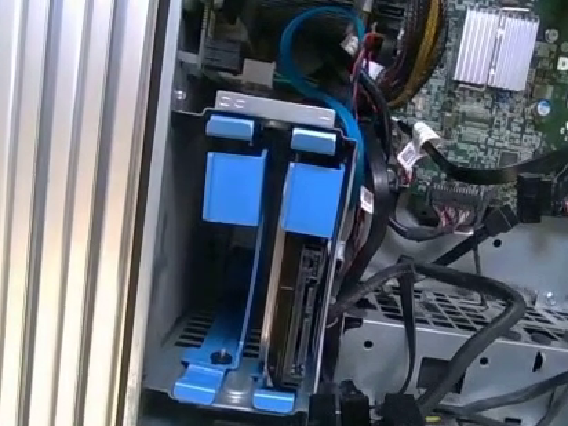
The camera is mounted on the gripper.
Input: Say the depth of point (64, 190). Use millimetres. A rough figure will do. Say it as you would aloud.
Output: Three hundred sixty-three millimetres.
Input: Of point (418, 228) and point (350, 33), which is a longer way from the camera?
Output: Point (418, 228).
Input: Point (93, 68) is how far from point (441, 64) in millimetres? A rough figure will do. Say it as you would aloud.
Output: Two hundred seventeen millimetres.
